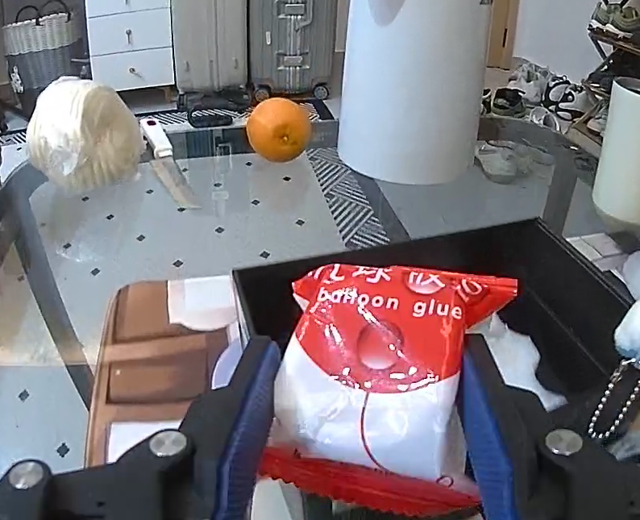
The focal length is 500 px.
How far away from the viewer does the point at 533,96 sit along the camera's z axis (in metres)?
1.920

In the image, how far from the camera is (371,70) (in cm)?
42.3

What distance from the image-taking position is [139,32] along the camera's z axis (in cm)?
169.0

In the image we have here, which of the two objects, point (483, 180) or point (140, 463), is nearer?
point (140, 463)

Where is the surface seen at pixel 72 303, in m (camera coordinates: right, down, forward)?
(-0.174, 0.033, 0.316)

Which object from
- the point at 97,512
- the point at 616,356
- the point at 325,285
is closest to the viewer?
the point at 97,512

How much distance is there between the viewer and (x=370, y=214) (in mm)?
416

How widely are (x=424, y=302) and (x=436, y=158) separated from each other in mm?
364

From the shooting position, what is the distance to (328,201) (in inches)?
17.11

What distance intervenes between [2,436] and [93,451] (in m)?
0.063

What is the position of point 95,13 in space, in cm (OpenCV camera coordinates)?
(-89.0, -91.8, 159.7)

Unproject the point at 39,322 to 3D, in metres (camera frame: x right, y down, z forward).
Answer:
(-0.192, 0.046, 0.298)

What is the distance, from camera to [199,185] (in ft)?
1.485

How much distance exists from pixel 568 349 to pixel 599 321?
0.100 feet

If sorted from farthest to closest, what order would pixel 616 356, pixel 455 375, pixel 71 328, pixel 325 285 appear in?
pixel 71 328 → pixel 616 356 → pixel 325 285 → pixel 455 375

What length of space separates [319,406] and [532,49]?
2723 millimetres

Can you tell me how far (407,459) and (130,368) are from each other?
0.212 m

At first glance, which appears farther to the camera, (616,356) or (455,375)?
(616,356)

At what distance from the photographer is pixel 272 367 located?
0.116 m

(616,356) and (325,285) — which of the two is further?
(616,356)

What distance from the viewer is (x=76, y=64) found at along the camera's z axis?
69.02 inches

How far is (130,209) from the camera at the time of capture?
0.415 m

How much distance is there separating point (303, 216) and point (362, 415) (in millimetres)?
313
